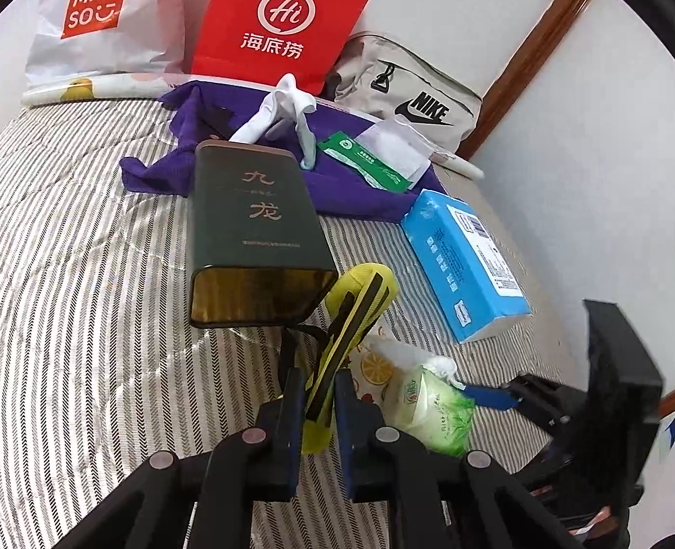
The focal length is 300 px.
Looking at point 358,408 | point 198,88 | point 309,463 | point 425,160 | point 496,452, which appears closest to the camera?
point 358,408

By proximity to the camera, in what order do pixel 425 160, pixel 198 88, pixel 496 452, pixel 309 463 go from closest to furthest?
pixel 309 463
pixel 496 452
pixel 198 88
pixel 425 160

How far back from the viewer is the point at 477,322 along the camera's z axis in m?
0.247

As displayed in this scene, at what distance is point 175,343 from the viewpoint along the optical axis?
0.157 meters

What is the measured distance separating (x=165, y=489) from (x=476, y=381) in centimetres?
28.1

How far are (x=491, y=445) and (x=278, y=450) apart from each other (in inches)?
9.67

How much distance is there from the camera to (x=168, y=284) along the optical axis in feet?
0.581

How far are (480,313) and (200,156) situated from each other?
0.256 meters

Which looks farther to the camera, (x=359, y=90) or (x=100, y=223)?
(x=359, y=90)

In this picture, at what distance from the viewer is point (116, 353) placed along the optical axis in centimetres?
13.4

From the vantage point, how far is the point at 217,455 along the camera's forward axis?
0.063 meters

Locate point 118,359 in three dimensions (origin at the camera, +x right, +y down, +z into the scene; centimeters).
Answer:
(-12.5, 4.6, 13.3)

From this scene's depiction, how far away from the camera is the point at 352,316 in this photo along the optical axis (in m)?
0.137

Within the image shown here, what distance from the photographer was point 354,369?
0.664ft

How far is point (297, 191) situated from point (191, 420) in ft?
0.505

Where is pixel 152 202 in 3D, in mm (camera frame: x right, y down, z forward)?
(-151, -63, 209)

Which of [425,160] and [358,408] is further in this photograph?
[425,160]

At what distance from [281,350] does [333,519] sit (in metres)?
0.114

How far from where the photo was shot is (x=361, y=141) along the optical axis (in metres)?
0.382

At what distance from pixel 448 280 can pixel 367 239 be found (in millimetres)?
90

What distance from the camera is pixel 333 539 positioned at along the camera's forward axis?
124mm

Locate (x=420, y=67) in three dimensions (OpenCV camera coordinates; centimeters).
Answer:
(16.2, -39.7, 45.7)

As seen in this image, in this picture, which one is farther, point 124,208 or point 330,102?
point 330,102
